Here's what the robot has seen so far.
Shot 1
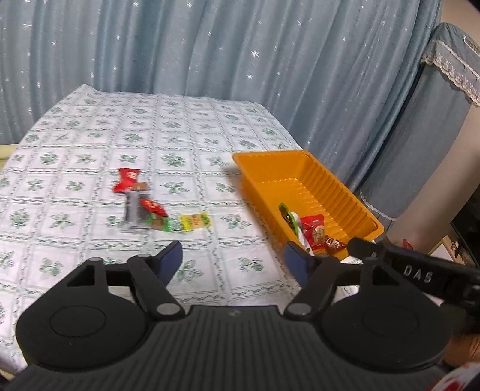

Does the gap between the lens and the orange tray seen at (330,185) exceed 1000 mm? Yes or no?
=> No
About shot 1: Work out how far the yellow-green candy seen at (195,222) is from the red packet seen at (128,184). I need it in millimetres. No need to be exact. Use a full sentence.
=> The Euclidean distance from the yellow-green candy seen at (195,222) to the red packet seen at (128,184) measures 144 mm.
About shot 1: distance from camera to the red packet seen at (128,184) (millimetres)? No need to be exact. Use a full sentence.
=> In camera coordinates, the red packet seen at (128,184) has a depth of 373 mm.
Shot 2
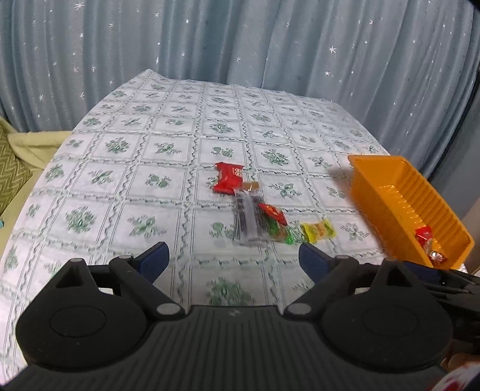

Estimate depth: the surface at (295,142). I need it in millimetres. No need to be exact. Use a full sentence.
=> Relative to the camera, the surface at (295,142) sits at a depth of 481 mm.
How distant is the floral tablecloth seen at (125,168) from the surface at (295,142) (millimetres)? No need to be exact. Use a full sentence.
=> The real-world distance between the surface at (295,142) and the floral tablecloth seen at (125,168) is approximately 352 mm.
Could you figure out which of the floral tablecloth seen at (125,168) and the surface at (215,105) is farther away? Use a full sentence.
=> Out of the floral tablecloth seen at (125,168) and the surface at (215,105), the one further from the camera is the surface at (215,105).
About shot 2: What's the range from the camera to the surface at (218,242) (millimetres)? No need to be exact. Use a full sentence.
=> The surface at (218,242) has a depth from the camera of 272 mm.
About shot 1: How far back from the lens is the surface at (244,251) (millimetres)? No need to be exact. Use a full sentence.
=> From where the picture was taken, the surface at (244,251) is about 347 mm away.
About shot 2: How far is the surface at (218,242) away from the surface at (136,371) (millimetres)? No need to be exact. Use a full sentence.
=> The straight-line distance between the surface at (218,242) and the surface at (136,371) is 238 mm.
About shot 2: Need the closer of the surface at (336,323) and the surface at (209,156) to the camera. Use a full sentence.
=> Of the surface at (209,156) and the surface at (336,323), the one nearer the lens is the surface at (336,323).
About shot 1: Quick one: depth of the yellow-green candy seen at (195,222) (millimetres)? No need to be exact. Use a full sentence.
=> The yellow-green candy seen at (195,222) is at a depth of 357 mm.
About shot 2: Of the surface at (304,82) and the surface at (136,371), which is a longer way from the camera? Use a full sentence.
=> Of the surface at (304,82) and the surface at (136,371), the camera is farther from the surface at (304,82).
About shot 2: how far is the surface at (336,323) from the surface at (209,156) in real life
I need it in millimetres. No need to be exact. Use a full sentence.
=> distance from the surface at (209,156) to the surface at (336,323) is roughly 367 mm
